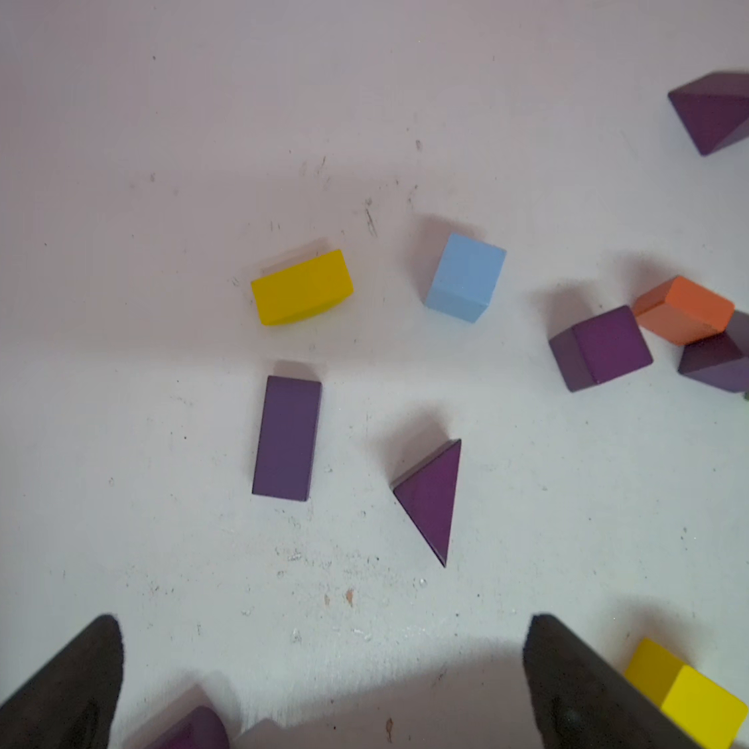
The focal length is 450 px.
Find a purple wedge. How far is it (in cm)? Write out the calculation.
Location: (430, 495)
Edge pixels: (394, 495), (454, 502)
Apparent span = sqrt((454 - 394)**2 + (502 - 495)**2) = 60 px
Actual span ~ 2.8 cm
Distance from the camera = focal length * actual span / apparent span = 450 * 2.8 / 60 = 21.0 cm
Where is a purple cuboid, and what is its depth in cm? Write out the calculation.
Location: (284, 439)
Edge pixels: (259, 435), (315, 442)
Apparent span = sqrt((315 - 259)**2 + (442 - 435)**2) = 56 px
Actual span ~ 3.0 cm
Distance from the camera = focal length * actual span / apparent span = 450 * 3.0 / 56 = 24.1 cm
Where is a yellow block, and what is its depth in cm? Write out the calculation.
Location: (301, 286)
Edge pixels: (257, 308), (349, 274)
Apparent span = sqrt((349 - 257)**2 + (308 - 274)**2) = 98 px
Actual span ~ 5.3 cm
Distance from the camera = focal length * actual span / apparent span = 450 * 5.3 / 98 = 24.3 cm
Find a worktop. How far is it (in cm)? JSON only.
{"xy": [95, 207], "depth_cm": 27.8}
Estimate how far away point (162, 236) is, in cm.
27.2
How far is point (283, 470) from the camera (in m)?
0.235
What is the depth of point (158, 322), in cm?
26.6
